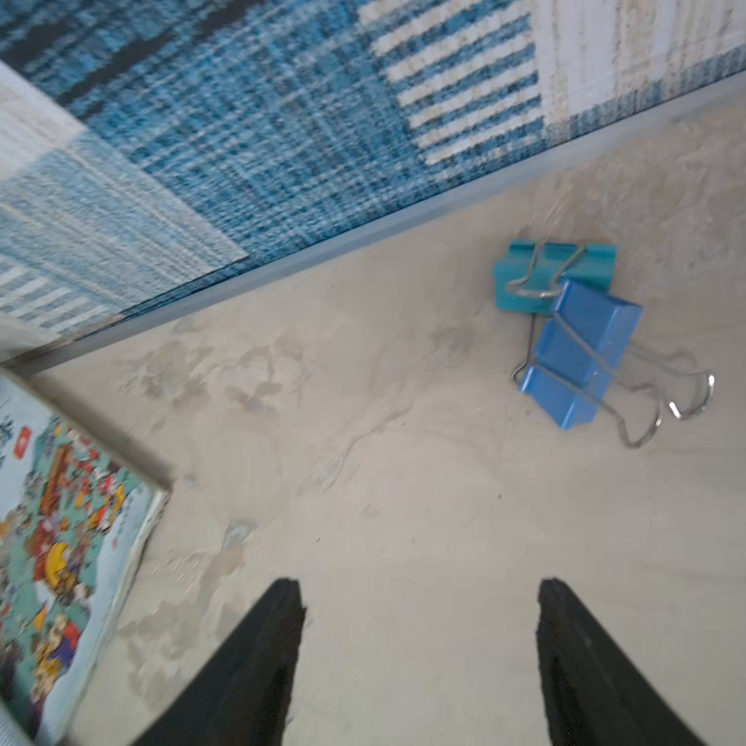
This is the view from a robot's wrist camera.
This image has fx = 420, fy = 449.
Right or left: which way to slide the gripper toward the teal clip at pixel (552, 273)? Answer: right
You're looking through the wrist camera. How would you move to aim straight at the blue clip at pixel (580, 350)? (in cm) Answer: right: 6 cm, then up: 2 cm
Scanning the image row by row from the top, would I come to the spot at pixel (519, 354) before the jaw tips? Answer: yes
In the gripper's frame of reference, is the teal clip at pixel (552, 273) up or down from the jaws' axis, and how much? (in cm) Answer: up: 4 cm
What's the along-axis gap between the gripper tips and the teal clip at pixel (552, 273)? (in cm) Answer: 12 cm
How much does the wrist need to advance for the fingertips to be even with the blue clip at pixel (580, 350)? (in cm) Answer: 9 cm
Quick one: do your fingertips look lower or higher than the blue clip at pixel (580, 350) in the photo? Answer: lower
